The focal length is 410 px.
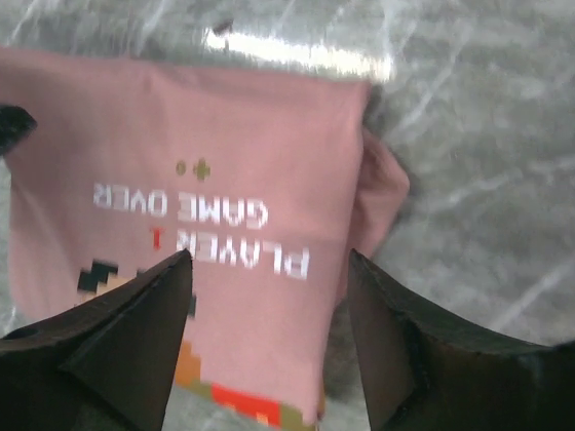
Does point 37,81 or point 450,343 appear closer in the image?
point 450,343

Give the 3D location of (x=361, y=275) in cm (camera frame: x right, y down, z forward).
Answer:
(2.2, 1.8, 11.9)

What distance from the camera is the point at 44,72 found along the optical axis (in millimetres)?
221

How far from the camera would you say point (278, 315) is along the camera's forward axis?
0.20 m

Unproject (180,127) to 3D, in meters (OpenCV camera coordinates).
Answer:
(-0.056, -0.046, 0.211)

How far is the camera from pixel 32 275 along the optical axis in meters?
0.28

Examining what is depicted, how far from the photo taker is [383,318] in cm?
9.2

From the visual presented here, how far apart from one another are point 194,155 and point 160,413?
5.20 inches

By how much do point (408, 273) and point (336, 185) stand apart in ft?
0.23

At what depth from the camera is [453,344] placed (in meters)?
0.07

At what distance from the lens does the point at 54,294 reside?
265mm

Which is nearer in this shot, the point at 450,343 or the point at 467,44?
the point at 450,343

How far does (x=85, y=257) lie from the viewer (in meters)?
0.25

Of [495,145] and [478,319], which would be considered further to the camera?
[478,319]

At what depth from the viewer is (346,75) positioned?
0.672 ft

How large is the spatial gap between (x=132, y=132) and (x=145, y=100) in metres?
0.02

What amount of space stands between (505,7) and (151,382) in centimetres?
19.8

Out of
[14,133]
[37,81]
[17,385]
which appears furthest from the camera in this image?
[37,81]

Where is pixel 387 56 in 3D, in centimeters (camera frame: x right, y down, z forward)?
(4.9, -7.7, 19.5)

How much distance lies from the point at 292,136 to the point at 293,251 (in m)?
0.06

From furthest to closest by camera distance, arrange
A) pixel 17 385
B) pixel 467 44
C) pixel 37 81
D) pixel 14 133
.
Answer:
pixel 37 81 → pixel 14 133 → pixel 467 44 → pixel 17 385

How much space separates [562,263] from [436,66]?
0.11 m

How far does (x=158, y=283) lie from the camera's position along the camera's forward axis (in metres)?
0.11
